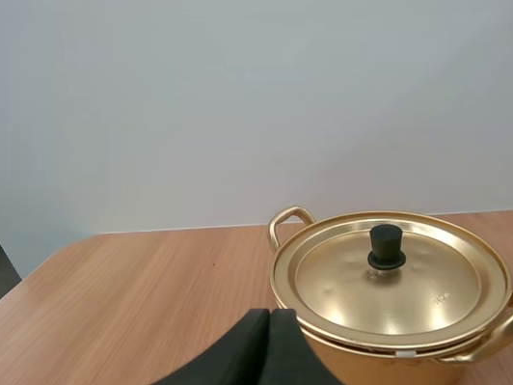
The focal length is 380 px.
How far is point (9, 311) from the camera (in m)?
0.38
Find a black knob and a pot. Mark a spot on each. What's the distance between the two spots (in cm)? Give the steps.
Black knob: at (386, 256), depth: about 26.5 cm
Pot: at (403, 299), depth: about 24.1 cm
Difference in the image plane: about 2.7 cm
Depth difference = 26.5 - 24.1 = 2.4 cm
Total distance = sqrt(difference in the image plane^2 + depth difference^2) = sqrt(2.7^2 + 2.4^2) = 3.6 cm
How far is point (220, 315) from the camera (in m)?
0.35
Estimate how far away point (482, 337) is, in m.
0.21
